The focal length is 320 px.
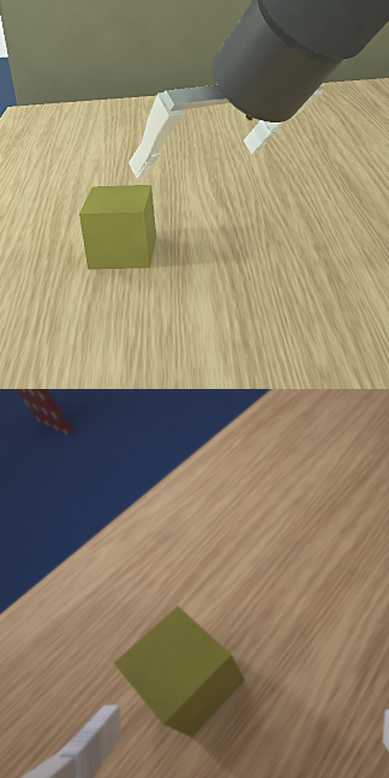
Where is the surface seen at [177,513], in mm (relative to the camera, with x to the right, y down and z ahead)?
(-13, -65, 308)

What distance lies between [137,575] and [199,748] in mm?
145

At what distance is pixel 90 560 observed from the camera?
304 mm

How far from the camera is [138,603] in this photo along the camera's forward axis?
262 millimetres

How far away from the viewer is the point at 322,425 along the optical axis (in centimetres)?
32.5

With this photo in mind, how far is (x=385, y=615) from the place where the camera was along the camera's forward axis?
0.641 ft

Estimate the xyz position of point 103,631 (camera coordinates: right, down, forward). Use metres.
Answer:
(-0.065, 0.036, 0.256)

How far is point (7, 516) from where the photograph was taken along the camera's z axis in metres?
1.882

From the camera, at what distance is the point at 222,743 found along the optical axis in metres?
0.186

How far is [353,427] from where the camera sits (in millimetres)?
310

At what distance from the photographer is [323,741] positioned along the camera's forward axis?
0.169 metres

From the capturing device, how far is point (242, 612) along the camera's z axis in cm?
23.0

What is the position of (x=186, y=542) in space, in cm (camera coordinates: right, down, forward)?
(-0.5, -3.6, 28.4)
